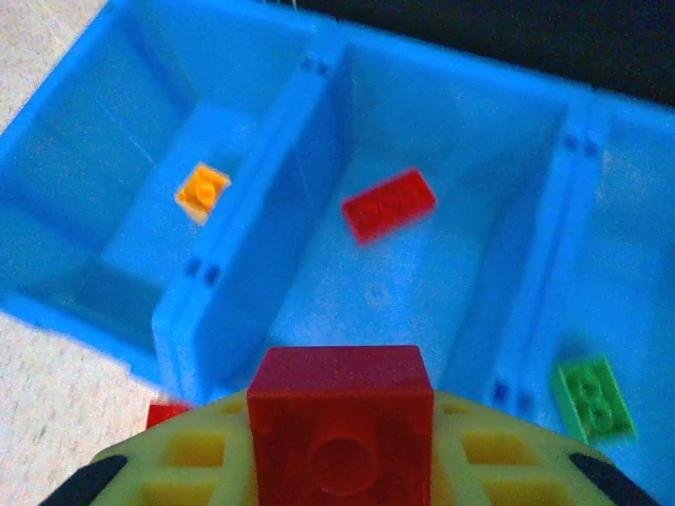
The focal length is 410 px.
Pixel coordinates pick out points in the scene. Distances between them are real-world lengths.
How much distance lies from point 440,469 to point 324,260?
25.6cm

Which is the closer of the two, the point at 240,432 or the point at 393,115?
the point at 240,432

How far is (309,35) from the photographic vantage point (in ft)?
0.831

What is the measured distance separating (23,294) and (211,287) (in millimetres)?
160

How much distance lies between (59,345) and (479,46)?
0.428m

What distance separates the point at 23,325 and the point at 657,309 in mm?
470

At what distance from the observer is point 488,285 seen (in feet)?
0.903

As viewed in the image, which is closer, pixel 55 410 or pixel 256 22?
pixel 256 22

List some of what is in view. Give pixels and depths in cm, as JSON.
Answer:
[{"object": "small red brick", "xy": [340, 416], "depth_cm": 6.3}, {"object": "yellow brick", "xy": [201, 192], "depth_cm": 29.5}, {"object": "green brick", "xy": [594, 395], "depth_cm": 25.4}, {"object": "flat red brick", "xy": [388, 203], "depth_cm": 30.8}]

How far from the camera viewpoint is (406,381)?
2.60 inches

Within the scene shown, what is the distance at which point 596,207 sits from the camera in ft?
0.939

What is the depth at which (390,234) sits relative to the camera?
0.318m

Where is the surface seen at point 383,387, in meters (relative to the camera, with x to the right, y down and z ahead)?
(0.007, 0.020, 0.064)

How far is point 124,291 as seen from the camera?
12.49 inches

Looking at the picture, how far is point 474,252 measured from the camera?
0.310 metres

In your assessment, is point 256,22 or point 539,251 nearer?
point 539,251

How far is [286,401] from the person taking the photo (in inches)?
2.48

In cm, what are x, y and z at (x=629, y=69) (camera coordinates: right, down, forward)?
(23.4, -15.2, 32.9)
